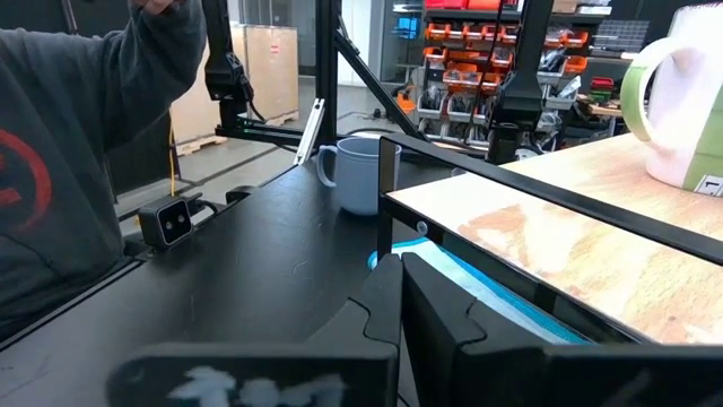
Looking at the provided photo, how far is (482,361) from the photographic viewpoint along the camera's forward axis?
0.155ft

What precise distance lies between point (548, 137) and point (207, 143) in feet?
9.023

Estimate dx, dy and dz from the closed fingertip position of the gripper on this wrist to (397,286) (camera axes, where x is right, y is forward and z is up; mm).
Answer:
(-3, -29, 0)

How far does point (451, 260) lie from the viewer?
38.8 cm

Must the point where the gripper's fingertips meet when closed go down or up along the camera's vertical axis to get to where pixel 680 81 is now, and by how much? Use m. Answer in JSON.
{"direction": "up", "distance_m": 0.090}

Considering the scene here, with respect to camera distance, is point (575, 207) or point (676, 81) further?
point (676, 81)

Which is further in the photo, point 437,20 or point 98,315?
point 437,20

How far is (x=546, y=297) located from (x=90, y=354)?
0.317 metres

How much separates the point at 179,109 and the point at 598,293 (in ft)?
10.480

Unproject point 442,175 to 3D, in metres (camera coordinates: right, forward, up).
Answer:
(0.143, 0.659, 0.051)

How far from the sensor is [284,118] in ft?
12.722

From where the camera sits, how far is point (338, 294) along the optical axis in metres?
0.351

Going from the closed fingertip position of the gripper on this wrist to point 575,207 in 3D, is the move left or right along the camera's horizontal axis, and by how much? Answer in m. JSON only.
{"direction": "right", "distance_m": 0.058}

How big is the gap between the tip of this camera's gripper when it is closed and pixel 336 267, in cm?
28.9

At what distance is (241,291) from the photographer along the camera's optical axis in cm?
34.7

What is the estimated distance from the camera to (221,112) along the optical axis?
2.729ft

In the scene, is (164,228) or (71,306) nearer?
(71,306)

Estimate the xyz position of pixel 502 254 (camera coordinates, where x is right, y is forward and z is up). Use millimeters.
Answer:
(59, 154, -22)

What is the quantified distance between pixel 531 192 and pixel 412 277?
0.069m

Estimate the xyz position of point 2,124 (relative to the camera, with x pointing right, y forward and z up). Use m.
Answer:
(-0.417, 0.419, 0.091)

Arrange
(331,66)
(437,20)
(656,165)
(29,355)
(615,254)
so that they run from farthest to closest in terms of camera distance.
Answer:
(437,20) → (331,66) → (29,355) → (656,165) → (615,254)

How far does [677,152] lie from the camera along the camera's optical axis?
0.732 feet

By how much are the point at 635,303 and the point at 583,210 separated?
0.143 feet

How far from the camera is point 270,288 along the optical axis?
13.88 inches

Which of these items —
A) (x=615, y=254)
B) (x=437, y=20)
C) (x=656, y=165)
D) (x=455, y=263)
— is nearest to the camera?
(x=615, y=254)

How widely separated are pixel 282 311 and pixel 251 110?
2.078 ft

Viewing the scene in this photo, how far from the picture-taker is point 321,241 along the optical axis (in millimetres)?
437
